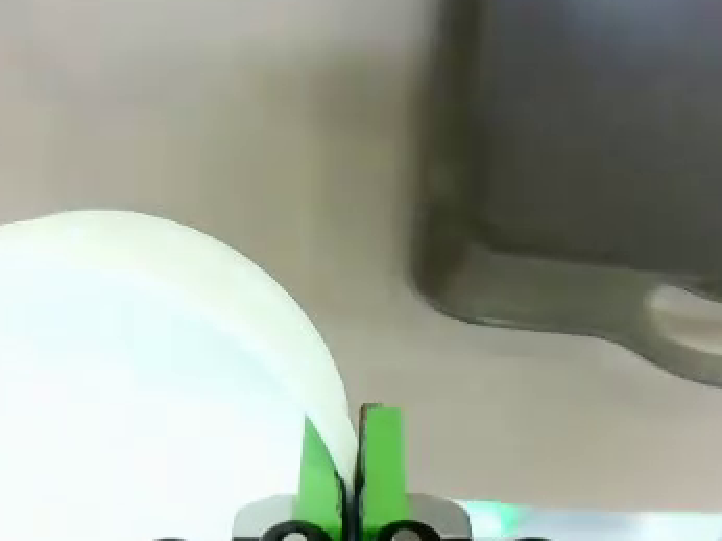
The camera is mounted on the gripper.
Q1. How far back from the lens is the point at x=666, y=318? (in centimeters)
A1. Close to 29.9cm.

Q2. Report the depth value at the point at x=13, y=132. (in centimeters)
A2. I'd estimate 29.6cm.

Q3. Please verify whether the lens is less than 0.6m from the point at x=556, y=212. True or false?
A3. true

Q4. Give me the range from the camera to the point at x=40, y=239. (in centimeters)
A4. I'd say 12.0cm.

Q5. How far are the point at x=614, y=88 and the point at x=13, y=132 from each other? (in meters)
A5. Roughly 0.245m in a straight line.

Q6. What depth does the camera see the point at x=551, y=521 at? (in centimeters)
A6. About 54.7cm from the camera.

